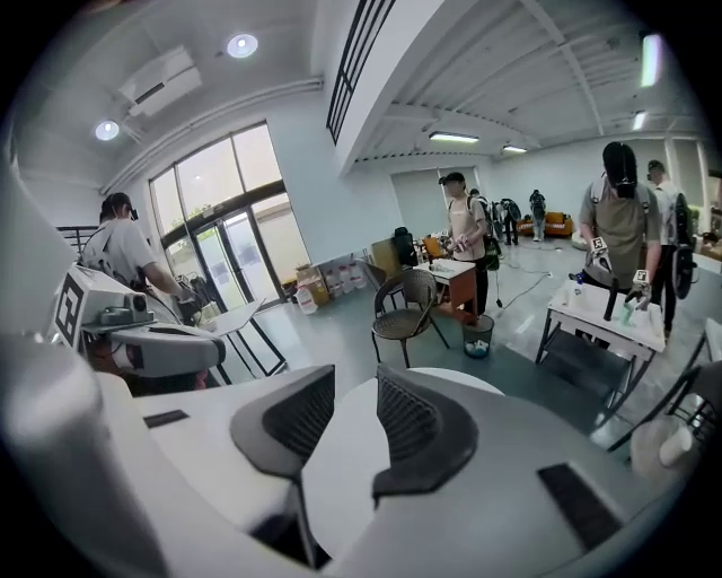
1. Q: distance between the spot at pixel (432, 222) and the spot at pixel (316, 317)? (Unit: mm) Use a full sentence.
Taking depth into account, the spot at pixel (432, 222) and the spot at pixel (316, 317) are 3874 millimetres apart.
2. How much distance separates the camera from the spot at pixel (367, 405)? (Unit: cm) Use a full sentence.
The distance between the lens and the spot at pixel (367, 405) is 40.4 centimetres.
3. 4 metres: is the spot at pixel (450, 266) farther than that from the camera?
no
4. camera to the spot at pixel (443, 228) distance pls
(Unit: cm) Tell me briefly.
The depth of the spot at pixel (443, 228) is 445.5 centimetres.
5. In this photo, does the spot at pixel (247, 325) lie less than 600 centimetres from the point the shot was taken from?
yes
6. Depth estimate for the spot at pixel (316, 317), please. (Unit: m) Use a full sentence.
Looking through the camera, the spot at pixel (316, 317) is about 2.807 metres away.
